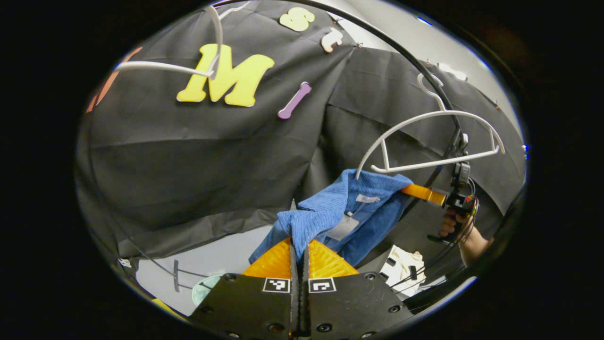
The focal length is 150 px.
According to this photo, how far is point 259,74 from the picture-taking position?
1.500 ft

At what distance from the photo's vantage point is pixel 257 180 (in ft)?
2.957

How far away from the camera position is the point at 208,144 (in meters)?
0.494

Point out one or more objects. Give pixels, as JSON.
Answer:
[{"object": "bare white hanger", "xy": [426, 142]}, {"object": "black rail", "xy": [407, 55]}, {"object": "blue ribbed garment", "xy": [351, 207]}]

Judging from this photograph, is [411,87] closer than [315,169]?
Yes

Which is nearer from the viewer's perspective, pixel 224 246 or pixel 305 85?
pixel 305 85

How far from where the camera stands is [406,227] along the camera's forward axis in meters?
0.730

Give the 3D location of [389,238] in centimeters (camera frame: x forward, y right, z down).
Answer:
(81.0, 60.1, 49.8)

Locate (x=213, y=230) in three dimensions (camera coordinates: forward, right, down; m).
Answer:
(0.900, -0.640, 0.470)

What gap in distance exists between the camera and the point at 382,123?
2.370ft

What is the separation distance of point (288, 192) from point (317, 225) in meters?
0.996

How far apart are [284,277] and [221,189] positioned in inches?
30.65

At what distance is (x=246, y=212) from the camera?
1086 mm

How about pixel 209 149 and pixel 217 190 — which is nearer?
pixel 209 149

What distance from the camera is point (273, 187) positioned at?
3.341 ft

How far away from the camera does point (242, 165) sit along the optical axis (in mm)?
732

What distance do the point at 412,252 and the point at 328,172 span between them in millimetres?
923

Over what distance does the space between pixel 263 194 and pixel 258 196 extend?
0.036 meters
